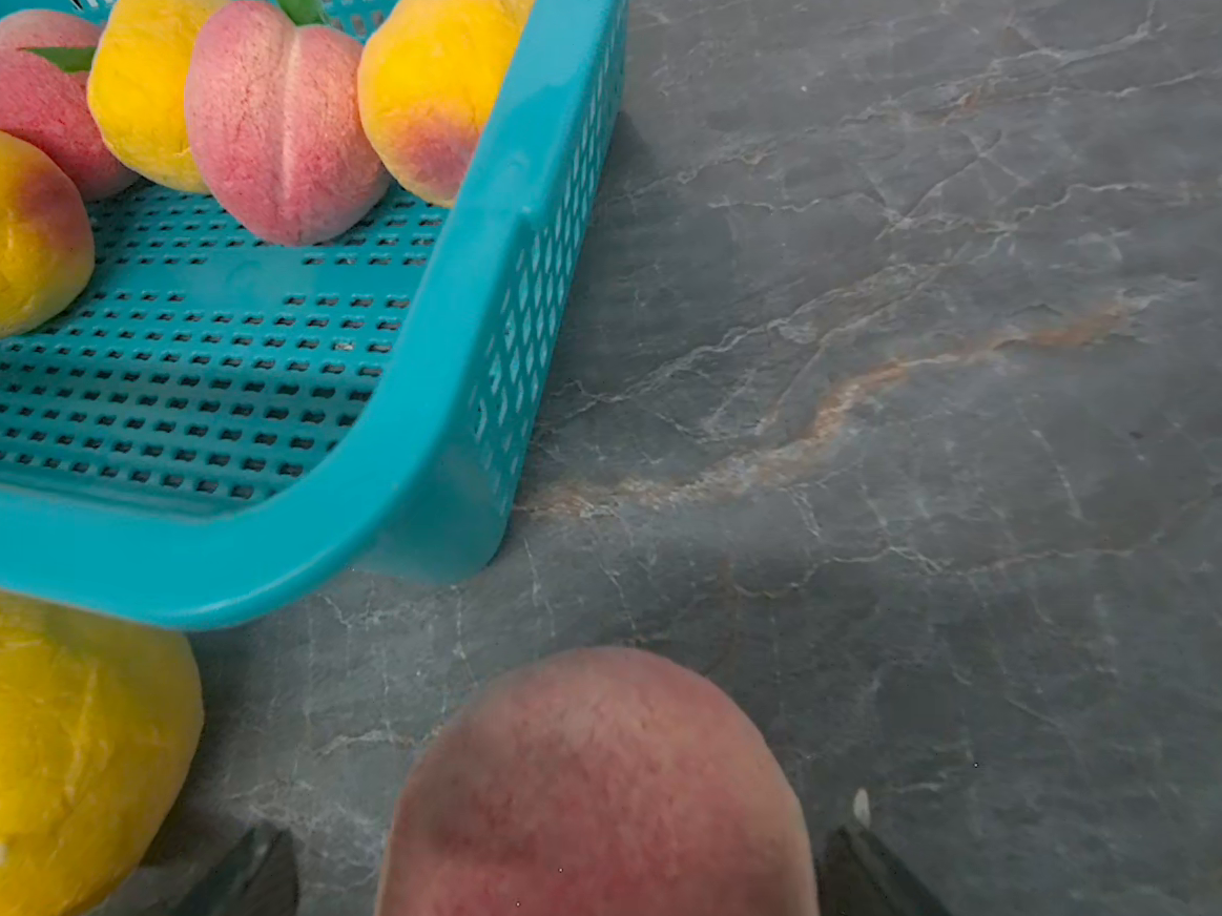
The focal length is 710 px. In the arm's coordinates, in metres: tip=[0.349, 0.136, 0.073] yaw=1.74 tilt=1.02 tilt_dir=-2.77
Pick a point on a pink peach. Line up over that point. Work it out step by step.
Pink peach: at (597, 770)
Going straight down, the gripper lands at: (601, 792)
Gap right in the image ≈ 0.000 m
Gap up in the image ≈ 0.003 m
Image right, in the arm's axes = (cos(yaw), sin(yaw)) = (cos(1.74), sin(1.74)) = (-0.168, 0.986)
Image up, in the arm's axes = (-sin(yaw), cos(yaw)) = (-0.986, -0.168)
Move = gap right × image right + gap up × image up = 0.000 × (-0.168, 0.986) + 0.003 × (-0.986, -0.168) = (-0.003, -0.001) m
Goal = tip + move = (0.349, 0.136) + (-0.003, -0.001) = (0.346, 0.135) m
Distance to move = √((-0.003)² + (-0.001)²) = 0.003 m
Lined up before moving (within 0.02 m)? 0.003 < 0.02, so yes
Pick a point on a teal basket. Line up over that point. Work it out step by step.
Teal basket: at (5, 519)
Going straight down, the gripper lands at: (601, 792)
Gap right in the image ≈ -0.079 m
Gap up in the image ≈ 0.032 m
Image right, in the arm's axes = (cos(yaw), sin(yaw)) = (cos(1.74), sin(1.74)) = (-0.168, 0.986)
Image up, in the arm's axes = (-sin(yaw), cos(yaw)) = (-0.986, -0.168)
Move = gap right × image right + gap up × image up = -0.079 × (-0.168, 0.986) + 0.032 × (-0.986, -0.168) = (-0.018, -0.083) m
Goal = tip + move = (0.349, 0.136) + (-0.018, -0.083) = (0.331, 0.053) m
Distance to move = √((-0.018)² + (-0.083)²) = 0.085 m
Lined up before moving (within 0.02 m)? 0.085 ≥ 0.02, so no
